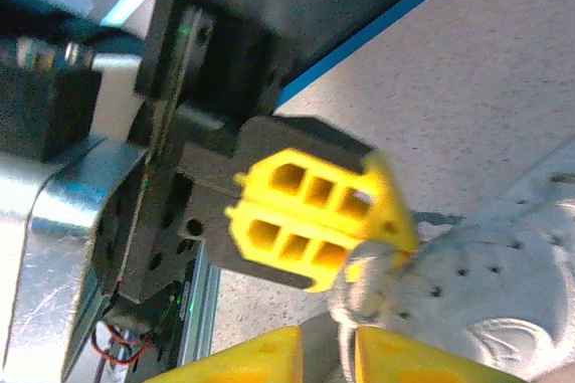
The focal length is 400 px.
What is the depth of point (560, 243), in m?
0.147
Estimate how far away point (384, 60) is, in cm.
43.8
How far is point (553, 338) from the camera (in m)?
0.147
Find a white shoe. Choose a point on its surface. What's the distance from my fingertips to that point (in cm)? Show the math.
Where the fingertips would meet: at (329, 346), depth ≈ 9.3 cm
White shoe: at (530, 289), depth ≈ 14.5 cm
Forward = object depth − fingertip depth = 14.5 − 9.3 = 5.2 cm
Right of the fingertips ≈ 7.6 cm
Down from the fingertips ≈ -0.1 cm
Total distance = √(forward² + right² + down²) = √(5.2² + 7.6² + (-0.1)²) = 9.2 cm
